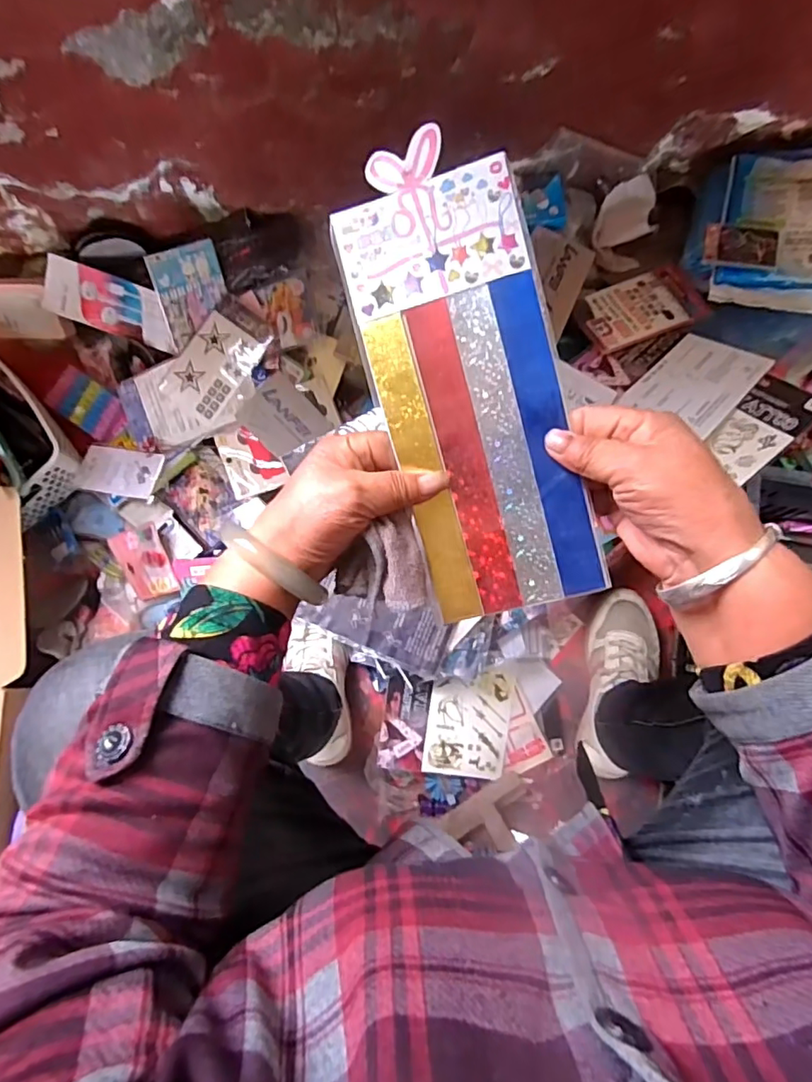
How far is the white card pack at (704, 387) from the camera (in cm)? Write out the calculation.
Opposite edges: (617, 404), (773, 361)
True size ~ 19.7 cm
Size in pixels = sqrt((773 - 617)**2 + (404 - 361)**2) = 162 px
Focal length ~ 550 px
Depth = focal length * true size / size in pixels = 550 * 19.7 / 162 = 66.9 cm
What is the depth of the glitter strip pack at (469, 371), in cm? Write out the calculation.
Opposite edges: (421, 125), (545, 605)
True size ~ 29.0 cm
Size in pixels = sqrt((545 - 421)**2 + (605 - 125)**2) = 496 px
Depth = focal length * true size / size in pixels = 550 * 29.0 / 496 = 32.2 cm
